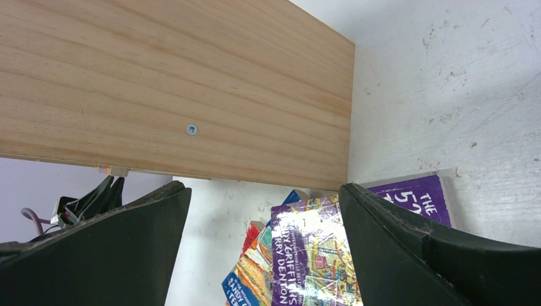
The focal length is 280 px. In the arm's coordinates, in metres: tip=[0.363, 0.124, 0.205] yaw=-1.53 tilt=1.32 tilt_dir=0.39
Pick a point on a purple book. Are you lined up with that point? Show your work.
Purple book: pixel (416, 194)
Going straight down, the gripper lands at: (415, 203)
Offset right in the picture ≈ 0.001 m
Offset up in the picture ≈ 0.009 m
Picture right, in the arm's axes = (cos(yaw), sin(yaw)) = (cos(-1.53), sin(-1.53)) = (0.041, -0.999)
Picture up, in the arm's axes = (-sin(yaw), cos(yaw)) = (0.999, 0.041)
Move = offset right × picture right + offset up × picture up = 0.001 × (0.041, -0.999) + 0.009 × (0.999, 0.041) = (0.009, -0.001) m
Goal = tip + move = (0.363, 0.124) + (0.009, -0.001) = (0.372, 0.123) m
Distance to move = √(0.009² + (-0.001)²) = 0.009 m
Lined up (within 0.02 m)? 0.009 < 0.02, so yes
